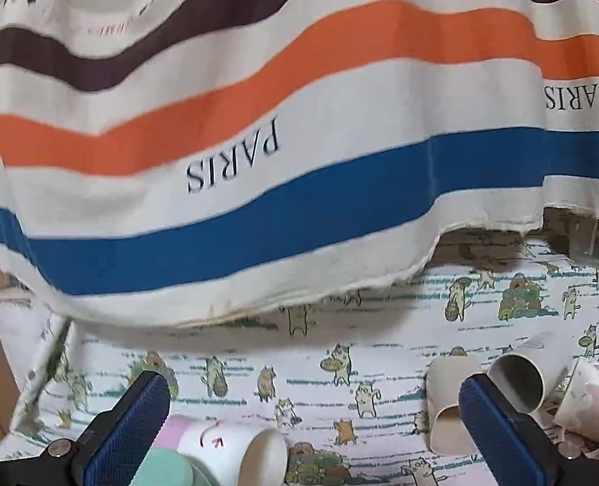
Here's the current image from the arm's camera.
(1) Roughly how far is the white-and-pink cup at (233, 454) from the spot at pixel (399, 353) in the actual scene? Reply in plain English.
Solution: Approximately 25.1 cm.
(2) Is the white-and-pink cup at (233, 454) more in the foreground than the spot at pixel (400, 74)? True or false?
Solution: True.
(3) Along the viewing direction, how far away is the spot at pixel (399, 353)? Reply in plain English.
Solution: 40.0 cm.
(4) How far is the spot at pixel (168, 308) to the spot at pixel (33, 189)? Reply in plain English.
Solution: Roughly 21.0 cm.
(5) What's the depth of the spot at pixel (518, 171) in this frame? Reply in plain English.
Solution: About 30.2 cm.
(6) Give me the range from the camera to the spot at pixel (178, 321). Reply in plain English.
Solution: Estimated at 32.6 cm.
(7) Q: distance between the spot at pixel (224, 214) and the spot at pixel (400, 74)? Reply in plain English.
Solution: About 21.2 cm, straight-line.
